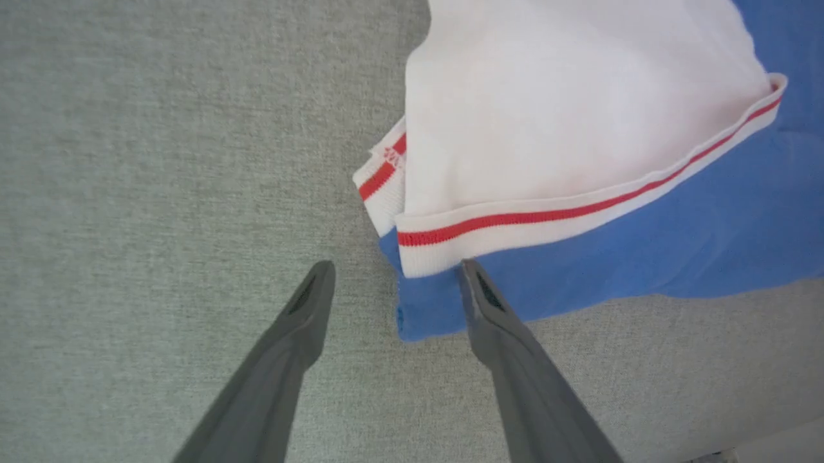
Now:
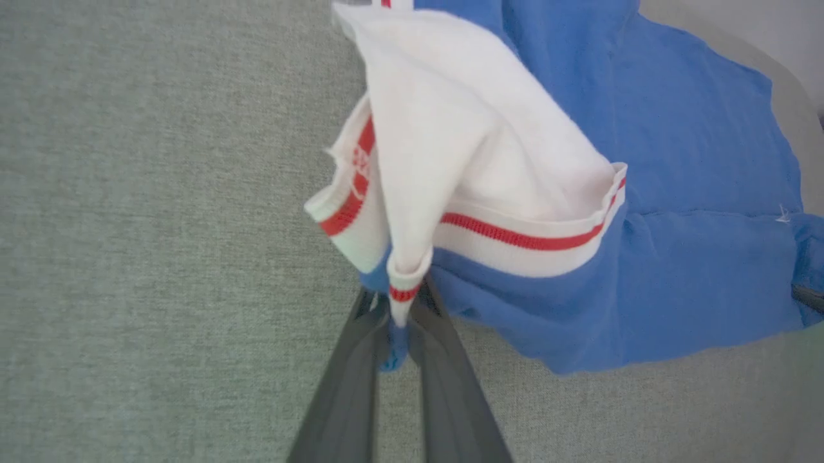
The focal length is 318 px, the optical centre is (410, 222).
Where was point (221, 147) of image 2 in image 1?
[334, 32]
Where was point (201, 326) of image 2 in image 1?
[325, 226]
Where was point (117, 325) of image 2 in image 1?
[246, 220]
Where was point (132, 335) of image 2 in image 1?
[261, 231]
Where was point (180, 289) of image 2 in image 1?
[303, 188]
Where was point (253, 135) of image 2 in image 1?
[367, 19]
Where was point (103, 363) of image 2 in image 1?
[236, 256]
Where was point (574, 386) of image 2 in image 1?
[665, 312]
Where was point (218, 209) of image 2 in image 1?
[335, 104]
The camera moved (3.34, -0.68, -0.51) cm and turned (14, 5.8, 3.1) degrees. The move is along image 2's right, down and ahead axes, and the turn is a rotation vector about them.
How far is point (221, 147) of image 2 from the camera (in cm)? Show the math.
Match in image 1: (334, 32)
Lens distortion: small
Without the rotation = (334, 32) rotated by (-14, -5.8, -3.1) degrees = (301, 127)
Disparity in x = 301 - 221 = 80 px
Pixels from centre = 301 - 410 = -109 px
Depth = (focal length · move right - pixels from centre · move ahead) / disparity = (318 · 3.34 - (-109) · (-0.51)) / 80 = (1062.12 - 55.59) / 80 = 1006.53 / 80 = 12.6 cm
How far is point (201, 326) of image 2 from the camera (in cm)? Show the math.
Match in image 1: (325, 226)
Lens distortion: small
Without the rotation = (325, 226) rotated by (-14, -5.8, -3.1) degrees = (288, 313)
Disparity in x = 288 - 201 = 87 px
Pixels from centre = 288 - 410 = -122 px
Depth = (focal length · move right - pixels from centre · move ahead) / disparity = (318 · 3.34 - (-122) · (-0.51)) / 87 = (1062.12 - 62.22) / 87 = 999.9 / 87 = 11.5 cm
